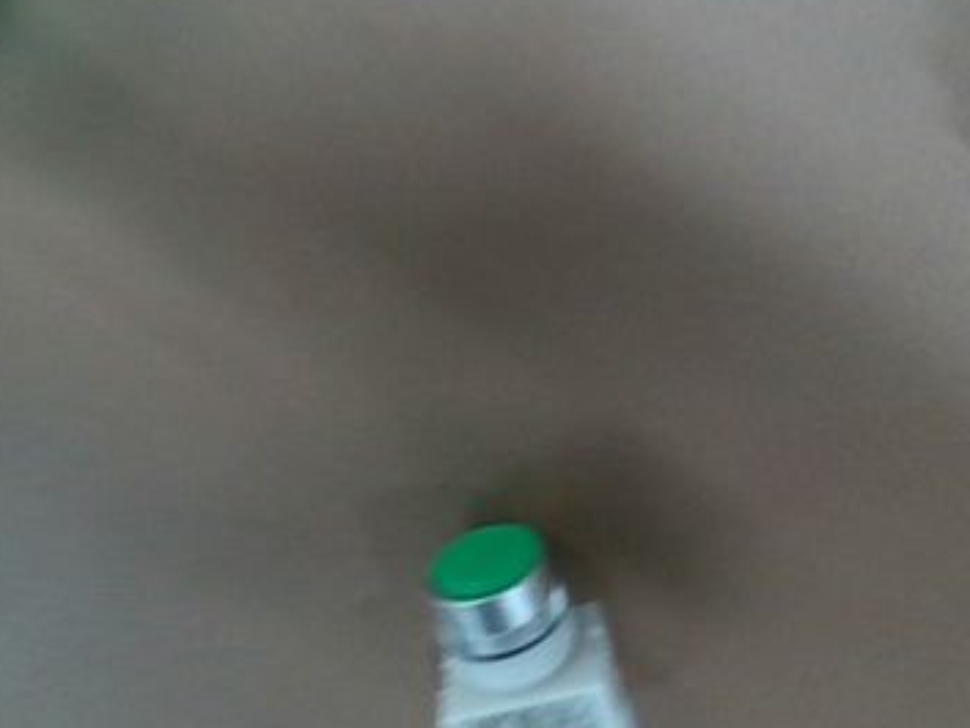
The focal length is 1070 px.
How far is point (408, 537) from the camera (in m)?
0.238
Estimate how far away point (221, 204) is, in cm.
20.9
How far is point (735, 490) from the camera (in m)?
0.226
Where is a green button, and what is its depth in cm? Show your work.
Pixel: (498, 556)
Edge pixels: (432, 588), (538, 535)
Apparent size = √((538 - 432)² + (588 - 535)²) = 119 px
Physical size ≈ 2.5 cm
Distance from the camera = focal length × physical size / apparent size = 1070 × 2.5 / 119 = 22.5 cm
